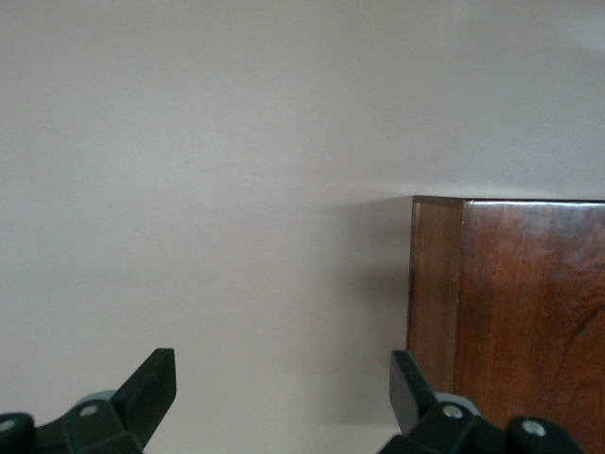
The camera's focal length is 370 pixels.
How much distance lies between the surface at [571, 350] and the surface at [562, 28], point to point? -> 48.8 cm
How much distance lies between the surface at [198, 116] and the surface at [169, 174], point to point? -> 10.7 cm
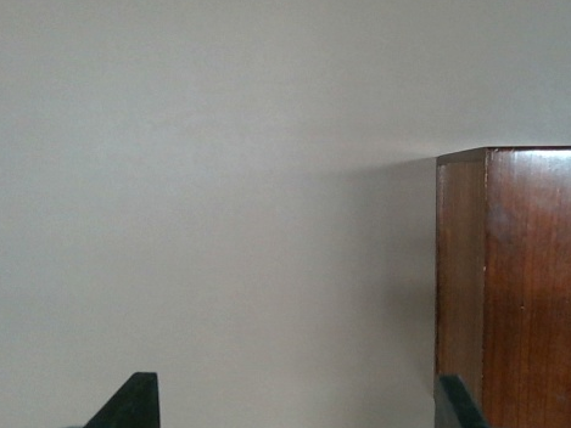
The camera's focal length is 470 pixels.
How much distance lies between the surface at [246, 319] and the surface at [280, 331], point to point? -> 5.1 cm
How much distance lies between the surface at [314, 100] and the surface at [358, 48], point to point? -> 9.1 cm
